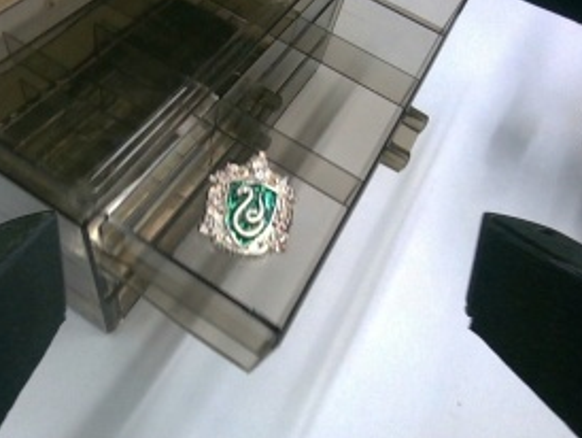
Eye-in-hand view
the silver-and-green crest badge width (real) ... 3 centimeters
